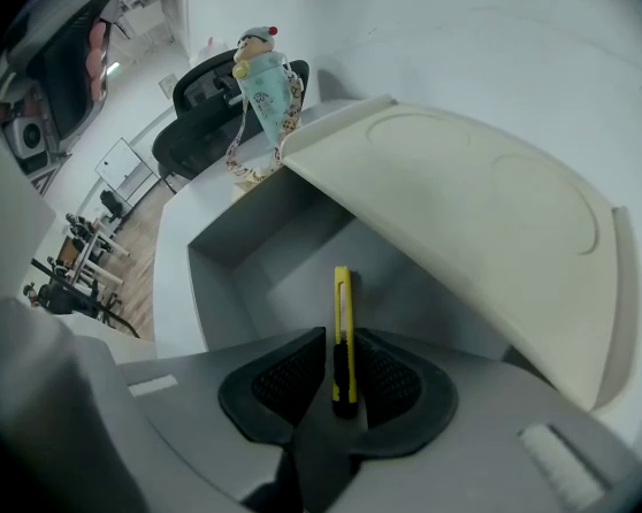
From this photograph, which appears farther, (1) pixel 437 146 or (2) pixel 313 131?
(2) pixel 313 131

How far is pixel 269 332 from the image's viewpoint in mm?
137

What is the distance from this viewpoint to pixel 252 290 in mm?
161

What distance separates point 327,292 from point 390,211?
0.086 m

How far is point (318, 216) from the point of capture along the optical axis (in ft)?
0.579

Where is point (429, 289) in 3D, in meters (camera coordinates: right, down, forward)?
(0.081, 0.026, 0.114)

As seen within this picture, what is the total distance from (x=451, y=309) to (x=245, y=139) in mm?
572

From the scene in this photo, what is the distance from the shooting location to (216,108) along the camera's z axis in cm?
30.9

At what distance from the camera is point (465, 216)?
0.060 meters

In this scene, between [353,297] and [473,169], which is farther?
[353,297]

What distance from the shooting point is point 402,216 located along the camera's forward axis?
0.070 meters

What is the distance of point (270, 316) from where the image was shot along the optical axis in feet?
0.471

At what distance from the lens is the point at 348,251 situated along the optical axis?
15.0 centimetres

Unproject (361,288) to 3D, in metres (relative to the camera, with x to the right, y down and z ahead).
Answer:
(0.031, 0.025, 0.132)

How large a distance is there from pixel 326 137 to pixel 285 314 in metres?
0.150

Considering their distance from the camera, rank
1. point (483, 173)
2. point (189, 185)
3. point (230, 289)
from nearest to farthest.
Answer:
point (483, 173)
point (230, 289)
point (189, 185)

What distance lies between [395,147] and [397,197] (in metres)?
0.049

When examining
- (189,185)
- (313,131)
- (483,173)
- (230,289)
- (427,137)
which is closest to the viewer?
(483,173)

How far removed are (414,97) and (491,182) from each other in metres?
0.361

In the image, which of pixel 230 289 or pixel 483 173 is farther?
pixel 230 289

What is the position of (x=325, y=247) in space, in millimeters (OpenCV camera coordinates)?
(4, -8, 158)

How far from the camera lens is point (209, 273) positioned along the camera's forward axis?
136 millimetres

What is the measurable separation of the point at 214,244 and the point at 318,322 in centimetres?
11.1
